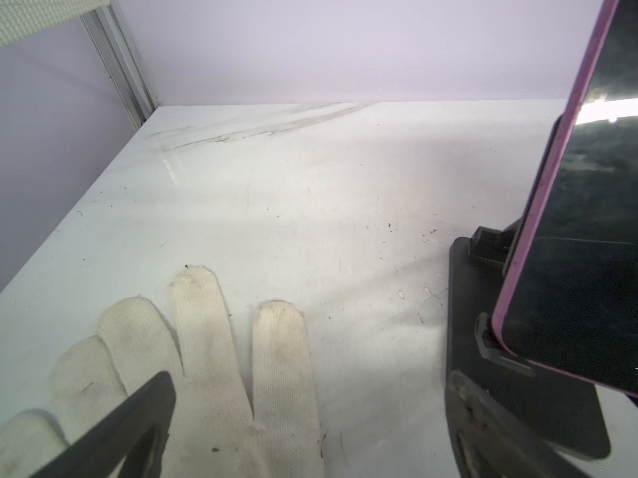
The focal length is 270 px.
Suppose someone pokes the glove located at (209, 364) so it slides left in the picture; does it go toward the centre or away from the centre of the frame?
Away from the centre.
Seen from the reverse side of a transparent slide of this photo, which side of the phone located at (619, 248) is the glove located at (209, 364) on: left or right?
Right.
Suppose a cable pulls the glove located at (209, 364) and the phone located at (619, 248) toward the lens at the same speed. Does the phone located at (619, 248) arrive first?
Yes.
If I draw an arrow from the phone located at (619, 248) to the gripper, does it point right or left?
Left.
